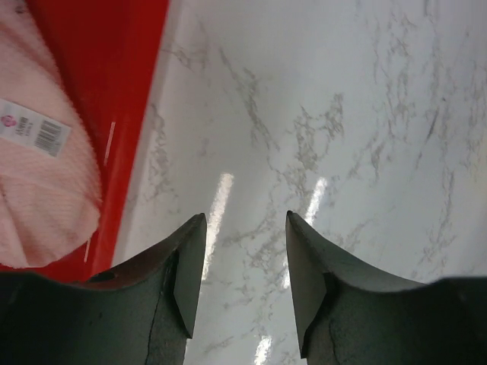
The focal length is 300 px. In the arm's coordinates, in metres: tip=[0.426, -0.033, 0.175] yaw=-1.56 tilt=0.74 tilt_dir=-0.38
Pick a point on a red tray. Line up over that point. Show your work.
Red tray: pixel (129, 68)
Spot straight below the gripper: (193, 170)
Error right in the picture ≈ -0.053 m
Error up in the picture ≈ 0.094 m
Picture right, in the arm's axes = (cos(yaw), sin(yaw)) = (cos(-1.56), sin(-1.56)) = (0.011, -1.000)
Picture up, in the arm's axes = (-sin(yaw), cos(yaw)) = (1.000, 0.011)
Move = error right × picture right + error up × picture up = -0.053 × (0.011, -1.000) + 0.094 × (1.000, 0.011) = (0.093, 0.054) m
Goal = tip + move = (0.426, -0.033) + (0.093, 0.054) = (0.519, 0.021) m
Length of the move = √(0.093² + 0.054²) = 0.108 m
Lined up already (within 0.02 m)? 0.108 ≥ 0.02, so no
